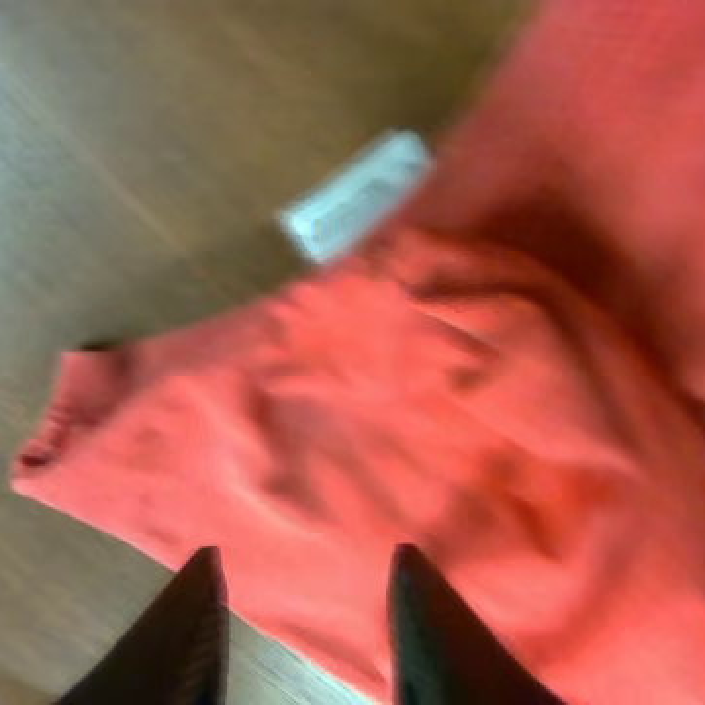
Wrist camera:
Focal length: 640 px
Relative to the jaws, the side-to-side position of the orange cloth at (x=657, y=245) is three inches to the right.
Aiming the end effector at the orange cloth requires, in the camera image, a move up.
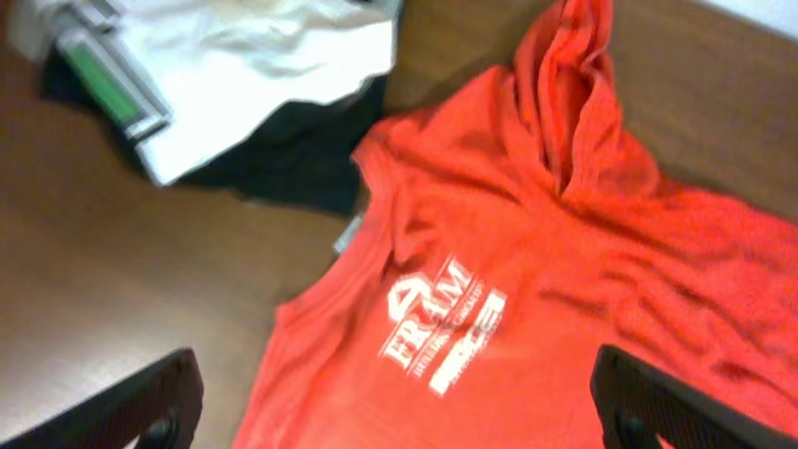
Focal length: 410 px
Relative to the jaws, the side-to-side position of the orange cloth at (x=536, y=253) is four inches to the right.
